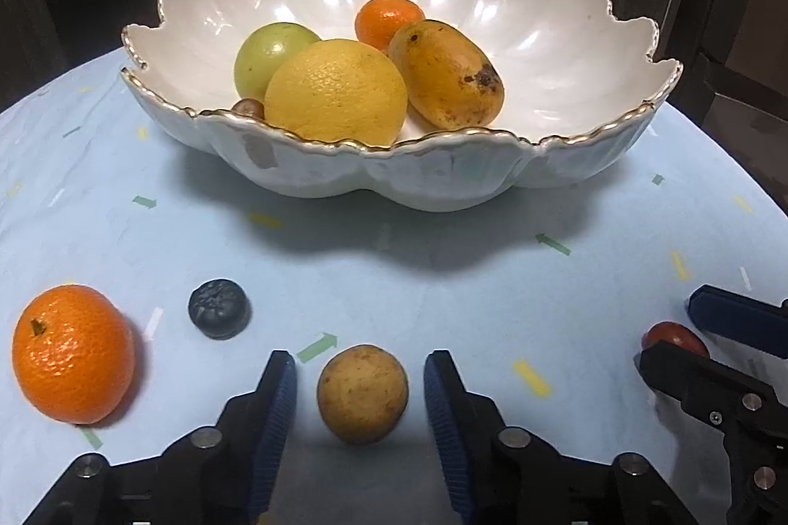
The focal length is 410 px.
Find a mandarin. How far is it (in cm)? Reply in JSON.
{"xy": [72, 351], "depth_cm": 9.8}
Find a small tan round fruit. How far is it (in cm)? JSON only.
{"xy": [362, 393], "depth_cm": 10.3}
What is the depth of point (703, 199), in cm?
16.6
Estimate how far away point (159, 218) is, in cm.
17.0
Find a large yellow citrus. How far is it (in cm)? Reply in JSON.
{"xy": [335, 90], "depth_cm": 13.2}
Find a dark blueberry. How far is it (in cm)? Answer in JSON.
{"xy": [219, 308], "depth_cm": 13.1}
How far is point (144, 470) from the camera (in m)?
0.064
